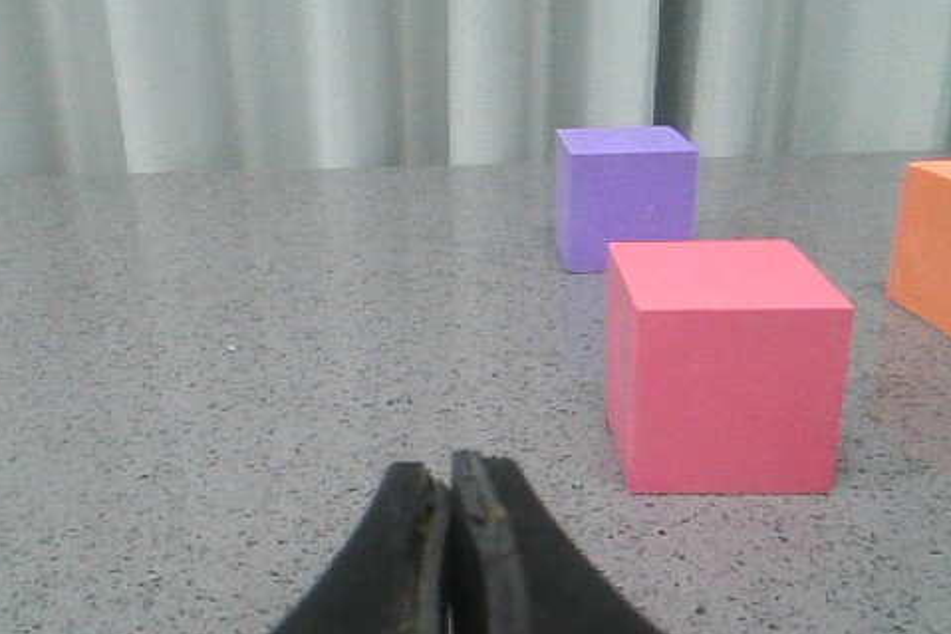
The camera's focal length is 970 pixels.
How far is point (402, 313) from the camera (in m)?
0.44
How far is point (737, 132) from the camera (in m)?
0.71
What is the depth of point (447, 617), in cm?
10.8
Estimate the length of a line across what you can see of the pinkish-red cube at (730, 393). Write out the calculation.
True size ≈ 8.2 cm
Opposite edges: (730, 241), (730, 491)
Size in pixels = 491 − 241 = 250 px
